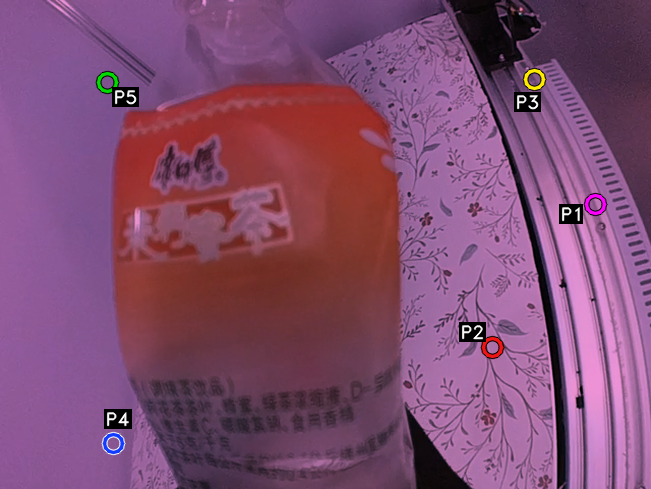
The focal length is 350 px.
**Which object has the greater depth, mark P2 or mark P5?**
Mark P5

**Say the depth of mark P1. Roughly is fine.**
0.30 m

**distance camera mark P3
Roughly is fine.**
0.41 m

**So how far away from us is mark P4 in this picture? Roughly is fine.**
0.52 m

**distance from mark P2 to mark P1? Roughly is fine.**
0.20 m

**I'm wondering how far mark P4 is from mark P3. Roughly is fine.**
0.98 m

